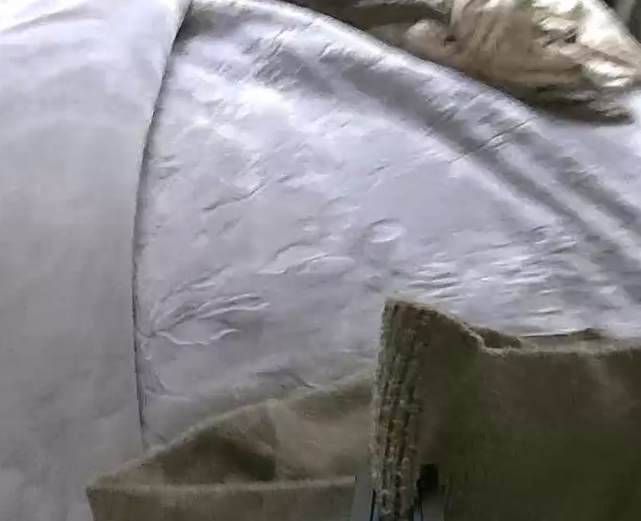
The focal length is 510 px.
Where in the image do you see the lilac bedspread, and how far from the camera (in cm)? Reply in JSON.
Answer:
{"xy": [394, 184], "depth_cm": 39.1}

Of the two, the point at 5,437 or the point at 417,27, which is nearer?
the point at 5,437

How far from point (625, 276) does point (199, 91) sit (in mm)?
417

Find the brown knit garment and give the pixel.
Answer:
[624, 446]

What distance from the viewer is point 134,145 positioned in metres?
0.368

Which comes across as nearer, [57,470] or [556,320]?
[57,470]

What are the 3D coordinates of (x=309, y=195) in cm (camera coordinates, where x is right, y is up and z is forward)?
(-0.9, 4.8, 37.5)

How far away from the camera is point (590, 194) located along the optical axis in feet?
1.341

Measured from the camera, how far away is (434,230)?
0.365 metres

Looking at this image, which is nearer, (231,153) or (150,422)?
(150,422)

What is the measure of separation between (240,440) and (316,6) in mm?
515

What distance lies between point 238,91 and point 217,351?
27.5cm

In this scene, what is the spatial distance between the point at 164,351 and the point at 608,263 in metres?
0.347

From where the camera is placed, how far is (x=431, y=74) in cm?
45.9

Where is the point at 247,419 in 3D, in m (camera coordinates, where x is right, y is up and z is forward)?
(-0.038, -0.078, 0.244)

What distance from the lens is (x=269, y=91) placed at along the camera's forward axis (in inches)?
18.25

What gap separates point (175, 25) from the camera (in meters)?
0.504

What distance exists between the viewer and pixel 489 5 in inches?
19.61

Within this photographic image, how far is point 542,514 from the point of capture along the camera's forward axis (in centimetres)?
13.6
